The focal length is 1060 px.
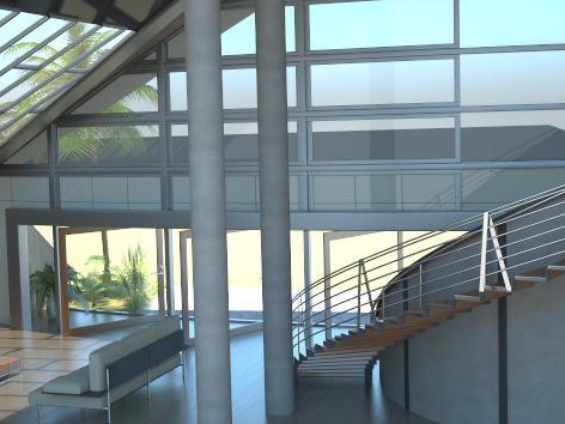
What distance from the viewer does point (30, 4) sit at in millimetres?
13282

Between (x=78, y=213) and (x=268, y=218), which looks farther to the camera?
(x=78, y=213)

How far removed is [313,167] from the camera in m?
17.3

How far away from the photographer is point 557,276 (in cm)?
1068

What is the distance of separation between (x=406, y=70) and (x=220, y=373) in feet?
23.7

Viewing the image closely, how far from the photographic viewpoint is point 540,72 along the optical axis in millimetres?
16386

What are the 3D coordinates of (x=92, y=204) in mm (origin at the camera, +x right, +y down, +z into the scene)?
(-3409, -139, 18945)

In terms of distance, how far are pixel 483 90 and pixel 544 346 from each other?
19.1 feet

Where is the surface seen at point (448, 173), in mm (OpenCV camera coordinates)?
(2593, -608, 16759)

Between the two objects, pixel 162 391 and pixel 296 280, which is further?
pixel 296 280

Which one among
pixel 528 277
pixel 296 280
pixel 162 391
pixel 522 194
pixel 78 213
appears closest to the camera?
pixel 528 277

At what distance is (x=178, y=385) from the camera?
1526 centimetres

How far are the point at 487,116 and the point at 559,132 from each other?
1.10 metres

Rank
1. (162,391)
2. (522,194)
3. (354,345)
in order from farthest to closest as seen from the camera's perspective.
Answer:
(522,194)
(162,391)
(354,345)

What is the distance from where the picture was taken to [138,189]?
1851cm

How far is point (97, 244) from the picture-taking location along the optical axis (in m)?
19.3

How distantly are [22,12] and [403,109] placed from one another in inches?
248

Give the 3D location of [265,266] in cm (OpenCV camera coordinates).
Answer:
(-22, 69, 1350)

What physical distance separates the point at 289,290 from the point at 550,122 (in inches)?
215

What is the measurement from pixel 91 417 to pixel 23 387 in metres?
2.10

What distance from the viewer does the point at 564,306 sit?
11.6m

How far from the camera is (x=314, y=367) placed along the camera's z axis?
14.9 meters

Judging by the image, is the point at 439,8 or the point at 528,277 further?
the point at 439,8
